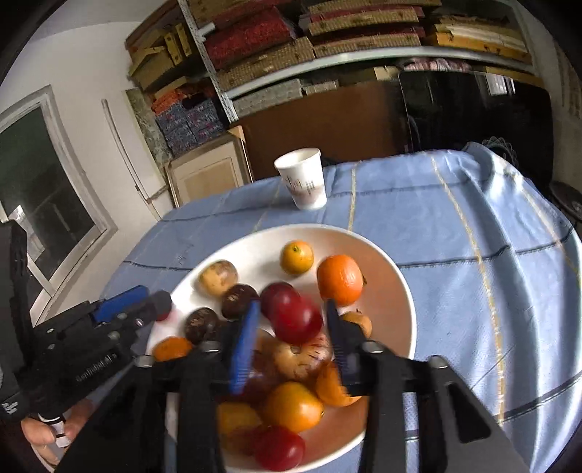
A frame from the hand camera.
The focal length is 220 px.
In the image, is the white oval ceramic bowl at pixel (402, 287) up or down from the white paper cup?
down
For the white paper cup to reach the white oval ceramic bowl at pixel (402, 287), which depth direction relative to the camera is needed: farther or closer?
closer
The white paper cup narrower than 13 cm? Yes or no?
yes
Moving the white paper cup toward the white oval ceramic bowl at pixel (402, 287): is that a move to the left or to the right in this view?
right
